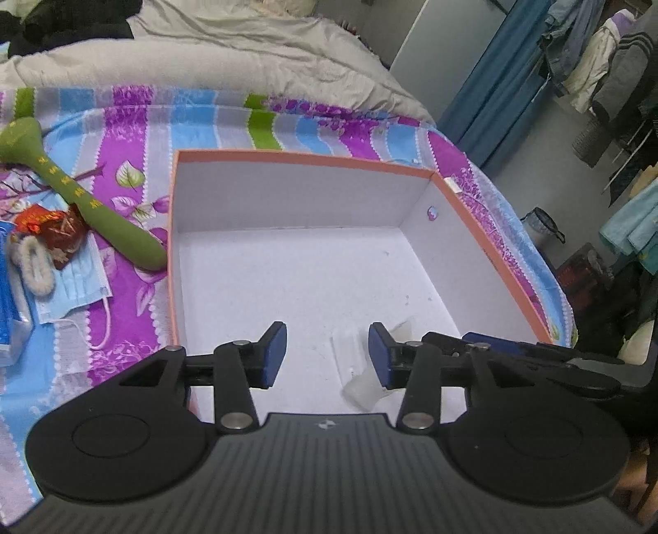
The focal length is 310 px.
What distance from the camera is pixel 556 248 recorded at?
1713mm

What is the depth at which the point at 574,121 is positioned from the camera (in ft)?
4.53

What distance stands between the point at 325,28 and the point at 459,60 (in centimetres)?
129.9

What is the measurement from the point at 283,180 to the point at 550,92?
2061 millimetres

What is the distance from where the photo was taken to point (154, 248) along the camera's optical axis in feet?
0.95

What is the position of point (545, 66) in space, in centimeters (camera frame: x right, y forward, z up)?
(123.1, 115.8, 109.4)

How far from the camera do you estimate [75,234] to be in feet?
0.80

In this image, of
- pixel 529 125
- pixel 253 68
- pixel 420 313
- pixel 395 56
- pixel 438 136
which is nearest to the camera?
pixel 420 313

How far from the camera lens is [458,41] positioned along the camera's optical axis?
4.932ft

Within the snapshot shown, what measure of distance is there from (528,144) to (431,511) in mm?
2365

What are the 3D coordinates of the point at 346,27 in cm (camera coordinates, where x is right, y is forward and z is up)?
(11.2, 155.1, 147.1)

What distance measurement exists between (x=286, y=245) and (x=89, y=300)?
0.24 meters

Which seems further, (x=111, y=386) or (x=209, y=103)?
(x=209, y=103)

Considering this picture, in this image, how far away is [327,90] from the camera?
2.092 feet

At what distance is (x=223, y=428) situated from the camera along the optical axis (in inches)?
2.18

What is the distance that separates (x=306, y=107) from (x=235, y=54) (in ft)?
0.63

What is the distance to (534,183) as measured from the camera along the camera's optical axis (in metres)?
1.78

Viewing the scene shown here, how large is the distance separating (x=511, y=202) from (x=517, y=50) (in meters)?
1.15

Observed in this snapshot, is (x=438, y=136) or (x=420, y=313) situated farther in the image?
(x=438, y=136)

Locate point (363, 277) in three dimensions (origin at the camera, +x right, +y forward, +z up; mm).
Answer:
(44, 391, -24)

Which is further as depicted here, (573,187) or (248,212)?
(573,187)

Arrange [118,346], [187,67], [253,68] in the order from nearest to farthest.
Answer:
[118,346], [187,67], [253,68]

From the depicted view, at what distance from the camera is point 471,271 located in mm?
359
